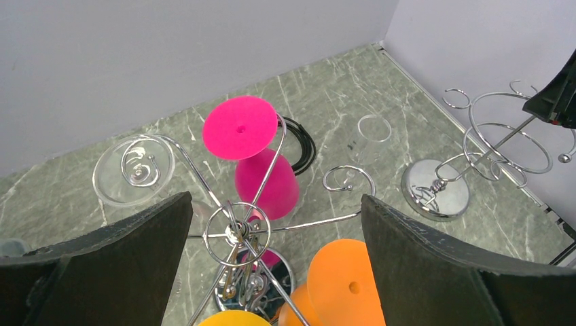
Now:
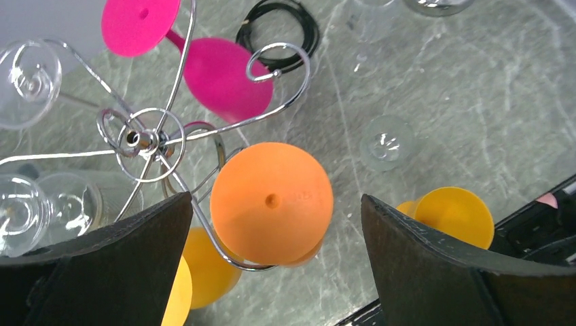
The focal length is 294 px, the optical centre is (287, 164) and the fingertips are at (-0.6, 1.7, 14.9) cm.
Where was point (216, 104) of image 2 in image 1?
[265, 203]
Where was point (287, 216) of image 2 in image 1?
[368, 301]
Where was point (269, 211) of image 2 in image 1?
[353, 296]
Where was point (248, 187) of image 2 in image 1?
[335, 275]
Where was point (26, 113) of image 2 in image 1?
[128, 194]
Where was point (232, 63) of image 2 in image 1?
[282, 170]
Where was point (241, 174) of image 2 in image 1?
[328, 263]
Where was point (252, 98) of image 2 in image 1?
[287, 200]
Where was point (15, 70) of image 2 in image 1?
[126, 158]
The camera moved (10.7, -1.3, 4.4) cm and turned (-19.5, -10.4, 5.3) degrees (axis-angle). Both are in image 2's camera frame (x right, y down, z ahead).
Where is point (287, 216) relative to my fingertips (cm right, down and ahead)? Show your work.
In image 1: (368, 301)
Lens distortion: small
With the camera's turn undone = (368, 301) rotated by (19.5, 10.4, -5.3) degrees = (427, 187)
Shift in x = 427 - 287 = 140 px
Pixels from centre = 427 - 287 = 140 px
Depth = (focal length * move right - pixels from centre * move ahead) / shift = (294 * 10.7 - 140 * 4.4) / 140 = (3145.8 - 616) / 140 = 2529.8 / 140 = 18.1 cm
Right of the camera = (x - centre x) * depth / focal length = (287 - 287) * 18.1 / 294 = 0.0 cm
Down from the camera = (y - centre y) * depth / focal length = (216 - 164) * 18.1 / 294 = 3.2 cm
Offset = (right, down, depth) - fingertips = (0.0, 3.2, 18.1) - (-0.6, 1.7, 14.9) = (0.6, 1.5, 3.2) cm
Between the fingers? no
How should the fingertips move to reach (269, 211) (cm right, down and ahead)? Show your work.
In image 1: (353, 296)
Lens distortion: small
With the camera's turn undone = (353, 296) rotated by (19.5, 10.4, -5.3) degrees = (411, 184)
Shift in x = 411 - 269 = 142 px
Pixels from centre = 411 - 287 = 124 px
Depth = (focal length * move right - pixels from centre * move ahead) / shift = (294 * 10.7 - 124 * 4.4) / 142 = (3145.8 - 545.6) / 142 = 2600.2 / 142 = 18.3 cm
Right of the camera = (x - centre x) * depth / focal length = (269 - 287) * 18.3 / 294 = -1.1 cm
Down from the camera = (y - centre y) * depth / focal length = (211 - 164) * 18.3 / 294 = 2.9 cm
Offset = (right, down, depth) - fingertips = (-1.1, 2.9, 18.3) - (-0.6, 1.7, 14.9) = (-0.5, 1.2, 3.4) cm
Between the fingers? no
